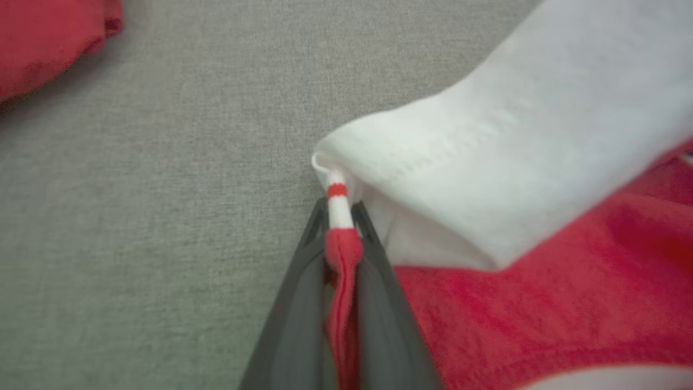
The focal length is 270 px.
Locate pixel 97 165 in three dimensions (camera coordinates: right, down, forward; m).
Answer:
(-0.103, -0.009, 0.106)

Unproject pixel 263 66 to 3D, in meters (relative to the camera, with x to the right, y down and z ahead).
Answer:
(-0.040, -0.060, 0.131)

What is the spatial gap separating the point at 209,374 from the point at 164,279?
3.4 centimetres

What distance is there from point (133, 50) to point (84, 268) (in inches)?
4.49

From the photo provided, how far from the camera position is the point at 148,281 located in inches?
3.47

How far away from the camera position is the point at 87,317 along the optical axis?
0.274ft

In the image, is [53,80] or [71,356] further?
[53,80]

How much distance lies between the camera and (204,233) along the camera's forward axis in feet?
0.31

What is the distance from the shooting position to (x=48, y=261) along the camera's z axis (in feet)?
0.30

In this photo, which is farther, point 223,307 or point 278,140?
point 278,140

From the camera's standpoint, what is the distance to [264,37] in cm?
14.1

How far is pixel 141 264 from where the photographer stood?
3.57 inches

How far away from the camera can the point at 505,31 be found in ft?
0.48

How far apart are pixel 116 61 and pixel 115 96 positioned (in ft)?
0.09

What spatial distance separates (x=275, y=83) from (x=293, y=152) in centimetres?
4.0

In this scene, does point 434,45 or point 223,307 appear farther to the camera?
point 434,45

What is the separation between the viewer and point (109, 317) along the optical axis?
0.275 ft

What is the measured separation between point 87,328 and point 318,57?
142 millimetres

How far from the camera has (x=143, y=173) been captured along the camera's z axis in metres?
0.10

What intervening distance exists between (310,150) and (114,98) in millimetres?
100

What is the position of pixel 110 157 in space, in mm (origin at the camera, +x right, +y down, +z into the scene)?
(-98, -13, 108)
